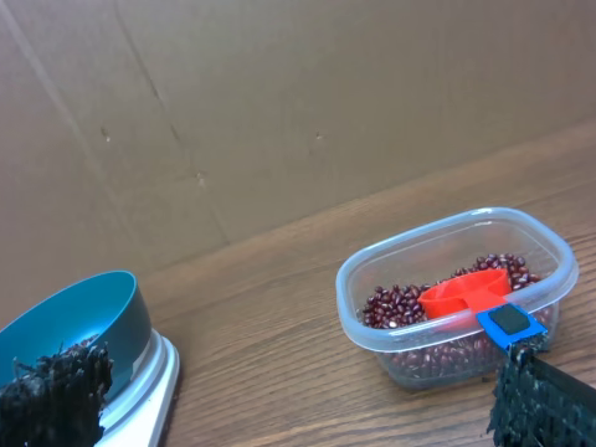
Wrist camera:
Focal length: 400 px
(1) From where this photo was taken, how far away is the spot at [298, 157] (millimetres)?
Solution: approx. 596mm
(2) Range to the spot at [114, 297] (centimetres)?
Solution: approx. 43.6cm
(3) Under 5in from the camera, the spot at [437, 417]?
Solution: no
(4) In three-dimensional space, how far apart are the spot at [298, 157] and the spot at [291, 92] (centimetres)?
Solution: approx. 9.2cm
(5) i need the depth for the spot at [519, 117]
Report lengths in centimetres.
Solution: approx. 56.8cm
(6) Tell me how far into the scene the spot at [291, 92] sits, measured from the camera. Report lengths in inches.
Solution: approx. 22.0in
